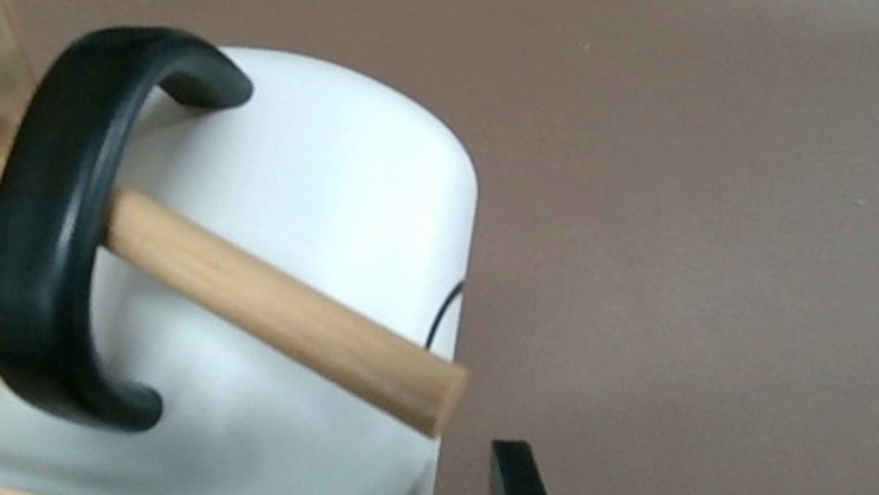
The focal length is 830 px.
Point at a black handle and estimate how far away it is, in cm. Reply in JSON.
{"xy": [43, 234], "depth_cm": 8.2}
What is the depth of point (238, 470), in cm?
11.4
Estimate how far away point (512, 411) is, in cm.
44.9
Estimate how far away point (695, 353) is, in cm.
48.6
